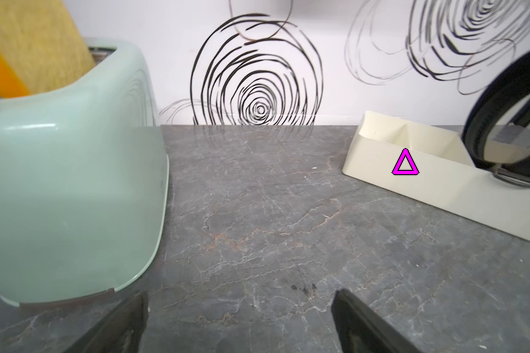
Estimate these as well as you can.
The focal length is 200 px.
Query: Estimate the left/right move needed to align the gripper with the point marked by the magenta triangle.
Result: 9.5 in to the right
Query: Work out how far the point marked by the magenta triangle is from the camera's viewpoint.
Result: 11.5 in
